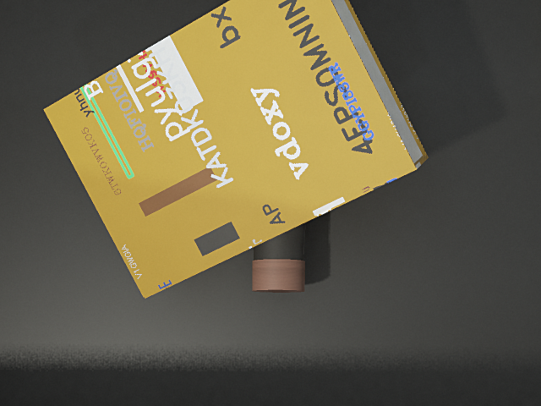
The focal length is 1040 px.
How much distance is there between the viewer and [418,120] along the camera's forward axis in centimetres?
62.8

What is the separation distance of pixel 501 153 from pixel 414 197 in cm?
5.9

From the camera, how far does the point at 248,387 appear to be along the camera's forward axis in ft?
2.016

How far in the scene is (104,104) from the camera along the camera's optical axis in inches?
22.31

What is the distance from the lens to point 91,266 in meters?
0.632

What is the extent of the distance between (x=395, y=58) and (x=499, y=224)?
11.9 cm

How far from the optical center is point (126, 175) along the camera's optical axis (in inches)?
22.53

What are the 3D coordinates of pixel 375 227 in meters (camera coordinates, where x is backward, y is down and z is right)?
(-0.622, 0.014, 0.063)

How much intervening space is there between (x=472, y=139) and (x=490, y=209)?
1.71 inches

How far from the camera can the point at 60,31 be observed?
0.653 meters

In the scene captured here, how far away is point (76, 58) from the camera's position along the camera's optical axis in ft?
2.132

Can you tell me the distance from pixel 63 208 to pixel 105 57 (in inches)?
3.83

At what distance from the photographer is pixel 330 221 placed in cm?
62.4

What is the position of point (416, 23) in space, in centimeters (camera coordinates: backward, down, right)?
(-63.7, -11.0, 8.9)

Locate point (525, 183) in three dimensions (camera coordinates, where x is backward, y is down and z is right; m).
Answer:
(-0.618, -0.012, 0.152)

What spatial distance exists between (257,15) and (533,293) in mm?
234

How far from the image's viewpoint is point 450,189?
2.038ft

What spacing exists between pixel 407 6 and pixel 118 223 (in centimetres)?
22.2
